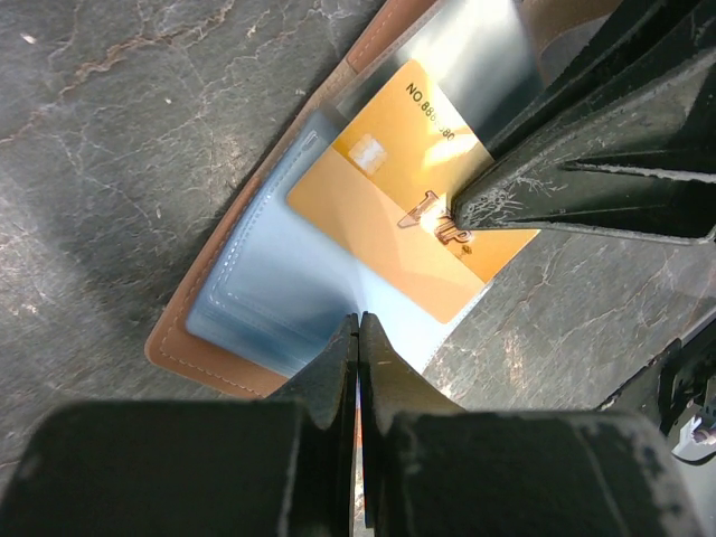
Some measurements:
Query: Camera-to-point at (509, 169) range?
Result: 0.134 m
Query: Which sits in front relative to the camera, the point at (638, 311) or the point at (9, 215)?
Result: the point at (9, 215)
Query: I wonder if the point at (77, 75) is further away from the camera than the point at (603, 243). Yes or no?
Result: no
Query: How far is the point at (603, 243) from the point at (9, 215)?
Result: 0.250 m
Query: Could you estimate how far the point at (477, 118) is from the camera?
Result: 0.155 m
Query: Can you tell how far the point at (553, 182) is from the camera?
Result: 0.136 m
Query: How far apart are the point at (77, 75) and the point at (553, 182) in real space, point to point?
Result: 0.132 m
